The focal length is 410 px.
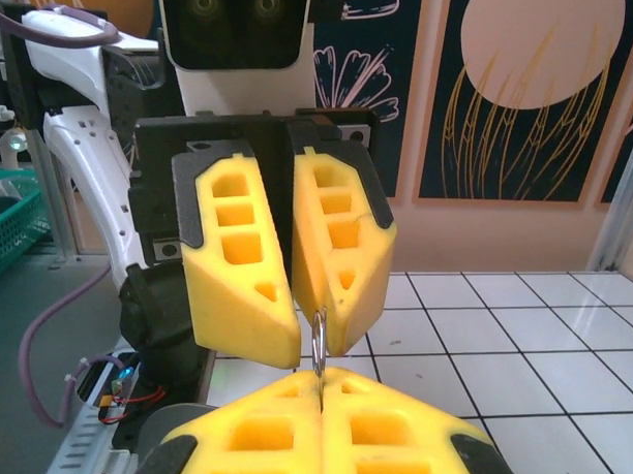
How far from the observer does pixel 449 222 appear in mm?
761

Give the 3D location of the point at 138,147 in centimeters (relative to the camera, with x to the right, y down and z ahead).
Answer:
(-6.1, -3.1, 13.8)

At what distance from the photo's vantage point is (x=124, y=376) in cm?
45.3

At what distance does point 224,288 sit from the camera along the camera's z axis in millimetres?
100

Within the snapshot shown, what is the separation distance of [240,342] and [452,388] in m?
0.439

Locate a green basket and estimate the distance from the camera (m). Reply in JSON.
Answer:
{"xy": [7, 212], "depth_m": 0.619}

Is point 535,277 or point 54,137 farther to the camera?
point 535,277

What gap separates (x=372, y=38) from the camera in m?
0.621

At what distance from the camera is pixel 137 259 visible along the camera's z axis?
39.4 cm

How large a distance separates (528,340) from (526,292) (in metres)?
0.136

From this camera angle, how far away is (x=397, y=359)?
1.691 ft

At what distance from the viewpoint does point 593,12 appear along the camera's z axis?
635 mm

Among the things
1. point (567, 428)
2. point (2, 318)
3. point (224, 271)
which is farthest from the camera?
point (2, 318)

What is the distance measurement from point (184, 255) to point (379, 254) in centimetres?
5.1

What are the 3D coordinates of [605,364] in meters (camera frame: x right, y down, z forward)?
(0.374, 0.165, 0.526)

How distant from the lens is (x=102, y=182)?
0.407 m

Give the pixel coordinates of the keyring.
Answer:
(319, 341)

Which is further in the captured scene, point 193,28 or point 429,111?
point 429,111

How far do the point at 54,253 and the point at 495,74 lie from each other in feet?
2.663
